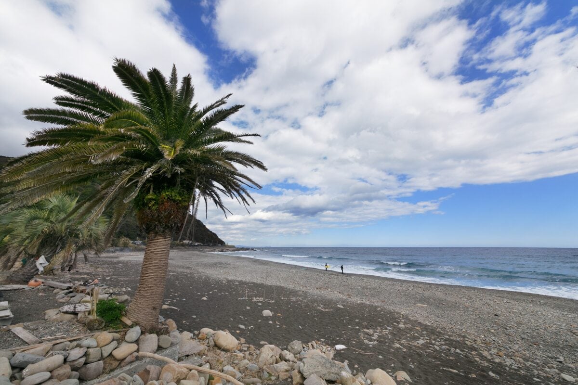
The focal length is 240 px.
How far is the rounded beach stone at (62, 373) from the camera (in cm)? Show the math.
Edges: (50, 378), (70, 367)
Real span ≈ 36.1 cm
Span in the image = sqrt((70 - 50)^2 + (378 - 367)^2) = 23 px
Distance = focal length * real span / span in the image = 240 * 36.1 / 23 = 376.7 cm
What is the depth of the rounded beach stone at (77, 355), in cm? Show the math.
Edges: (66, 358), (87, 349)
Real span ≈ 40.1 cm
Span in the image = sqrt((87 - 66)^2 + (358 - 349)^2) = 23 px
Distance = focal length * real span / span in the image = 240 * 40.1 / 23 = 418.4 cm
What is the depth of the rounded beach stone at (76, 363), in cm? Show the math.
Edges: (66, 363), (85, 357)
Real span ≈ 34.9 cm
Span in the image = sqrt((85 - 66)^2 + (363 - 357)^2) = 20 px
Distance = focal length * real span / span in the image = 240 * 34.9 / 20 = 418.8 cm
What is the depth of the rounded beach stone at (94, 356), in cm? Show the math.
Edges: (85, 355), (101, 355)
Real span ≈ 28.7 cm
Span in the image = 101 - 85 = 16 px
Distance = focal length * real span / span in the image = 240 * 28.7 / 16 = 430.5 cm
